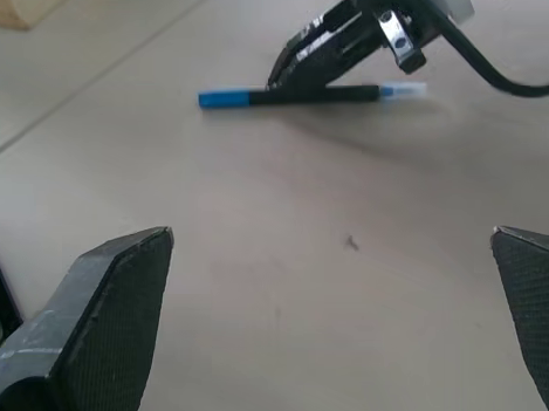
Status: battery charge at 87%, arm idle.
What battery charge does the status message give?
87%
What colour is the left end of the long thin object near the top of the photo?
The left end is bright blue.
From the camera's point of view, is the blue pen @ 310,94 or the spot at pixel 377,252 farther away?
The blue pen @ 310,94, I'd say.
camera distance: the spot at pixel 103,343 less than the spot at pixel 337,21?
yes
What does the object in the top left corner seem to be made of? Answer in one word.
Wood
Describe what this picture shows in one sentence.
A dark mechanical gripper touches a pen lying on a pale flat surface, with another gripper's two dark fingers in the foreground.
At what distance from the camera does the spot at pixel 107,340 appear?
The camera is 6.8 centimeters from the spot at pixel 107,340.
